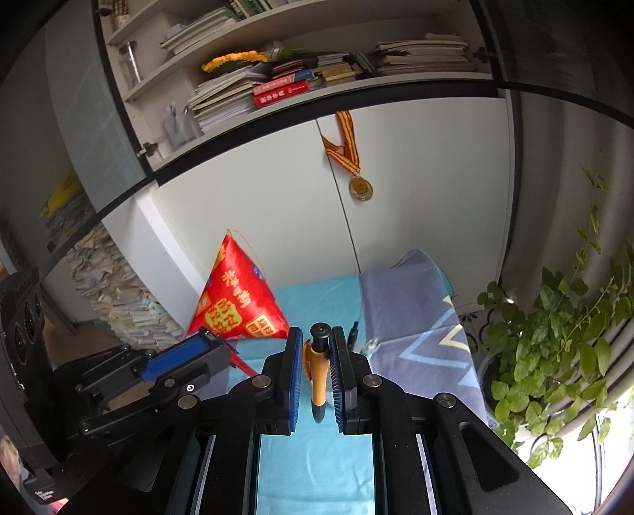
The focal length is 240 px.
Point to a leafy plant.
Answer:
(555,357)

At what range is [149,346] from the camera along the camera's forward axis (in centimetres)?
128.9

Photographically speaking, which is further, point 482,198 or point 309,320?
point 482,198

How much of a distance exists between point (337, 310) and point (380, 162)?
36.7 cm

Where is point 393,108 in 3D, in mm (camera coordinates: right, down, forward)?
(180, -370, 448)

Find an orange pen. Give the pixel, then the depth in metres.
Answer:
(318, 372), 0.124 metres

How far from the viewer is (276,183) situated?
58.8cm

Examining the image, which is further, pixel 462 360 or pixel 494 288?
pixel 494 288

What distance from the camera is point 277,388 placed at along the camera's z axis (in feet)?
0.248

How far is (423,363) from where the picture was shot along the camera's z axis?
0.317 meters

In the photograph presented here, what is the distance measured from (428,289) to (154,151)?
83.1 cm

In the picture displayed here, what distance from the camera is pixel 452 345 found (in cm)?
31.6

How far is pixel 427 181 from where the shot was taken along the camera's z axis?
554 millimetres

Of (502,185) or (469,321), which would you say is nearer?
(502,185)

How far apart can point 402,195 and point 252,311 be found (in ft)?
1.534

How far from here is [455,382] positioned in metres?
0.275

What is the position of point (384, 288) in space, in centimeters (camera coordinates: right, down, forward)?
(13.3, 3.4, 45.5)

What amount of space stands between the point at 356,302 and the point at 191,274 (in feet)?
1.927

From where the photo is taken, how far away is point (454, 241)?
2.184 ft
